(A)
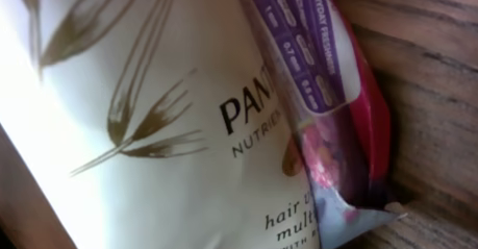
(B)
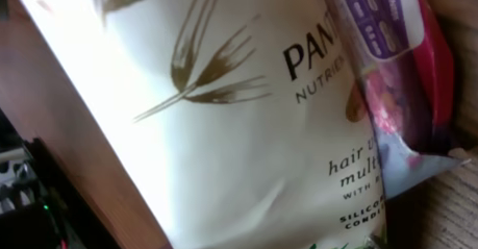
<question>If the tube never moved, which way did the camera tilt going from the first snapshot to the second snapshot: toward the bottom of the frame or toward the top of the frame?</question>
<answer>Toward the bottom of the frame</answer>
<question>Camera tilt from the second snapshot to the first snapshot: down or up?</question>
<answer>Up</answer>
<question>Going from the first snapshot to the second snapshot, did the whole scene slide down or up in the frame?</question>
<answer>Up</answer>
